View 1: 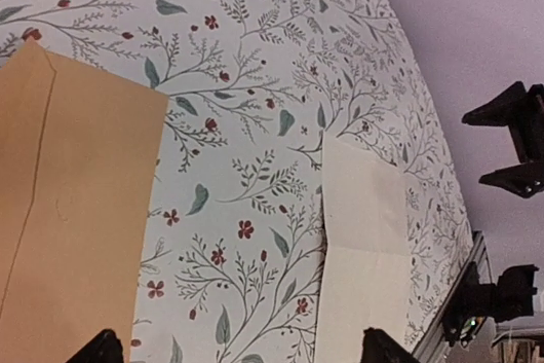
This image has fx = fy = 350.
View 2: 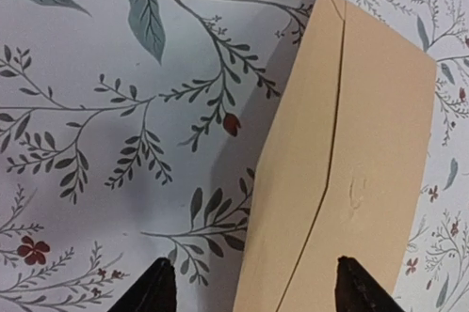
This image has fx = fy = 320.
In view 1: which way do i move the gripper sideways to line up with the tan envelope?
left
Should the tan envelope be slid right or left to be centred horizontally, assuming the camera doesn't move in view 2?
left
